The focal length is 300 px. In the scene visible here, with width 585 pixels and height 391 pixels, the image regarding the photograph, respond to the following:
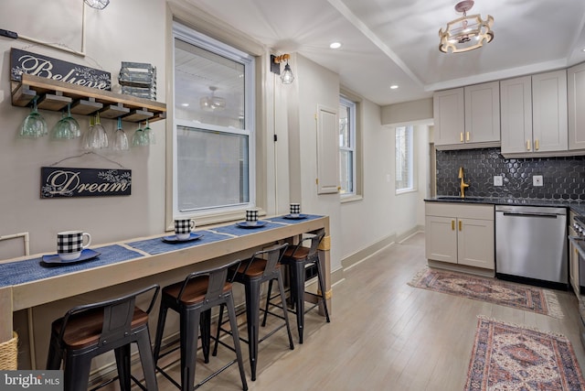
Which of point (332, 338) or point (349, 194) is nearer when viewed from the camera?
point (332, 338)

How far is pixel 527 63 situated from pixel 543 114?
62 centimetres

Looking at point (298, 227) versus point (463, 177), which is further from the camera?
point (463, 177)

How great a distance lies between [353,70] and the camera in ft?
11.7

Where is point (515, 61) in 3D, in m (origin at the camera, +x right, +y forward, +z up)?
(2.60, 3.47, 1.55)

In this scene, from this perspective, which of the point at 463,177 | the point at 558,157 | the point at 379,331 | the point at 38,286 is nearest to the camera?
the point at 38,286

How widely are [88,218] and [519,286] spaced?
421 centimetres

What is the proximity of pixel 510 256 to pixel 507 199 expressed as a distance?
33.8 inches

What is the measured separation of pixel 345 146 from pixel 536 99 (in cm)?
234

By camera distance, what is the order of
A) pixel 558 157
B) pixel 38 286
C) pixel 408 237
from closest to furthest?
pixel 38 286 → pixel 558 157 → pixel 408 237

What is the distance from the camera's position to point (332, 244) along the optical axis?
11.5 feet

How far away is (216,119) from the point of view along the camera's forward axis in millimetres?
2576

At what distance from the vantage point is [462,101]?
13.4ft

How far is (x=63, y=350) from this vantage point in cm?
122

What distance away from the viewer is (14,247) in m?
1.48

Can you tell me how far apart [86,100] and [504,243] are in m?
4.20

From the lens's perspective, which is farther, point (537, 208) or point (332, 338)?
point (537, 208)

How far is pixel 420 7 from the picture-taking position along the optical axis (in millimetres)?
2402

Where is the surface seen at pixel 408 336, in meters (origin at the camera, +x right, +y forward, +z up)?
(0.91, 2.36, -1.11)

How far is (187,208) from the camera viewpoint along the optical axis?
2.35 meters

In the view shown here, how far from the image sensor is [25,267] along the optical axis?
129cm

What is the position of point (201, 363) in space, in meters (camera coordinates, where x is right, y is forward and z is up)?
(-0.62, 2.03, -1.14)

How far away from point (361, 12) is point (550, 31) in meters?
1.86
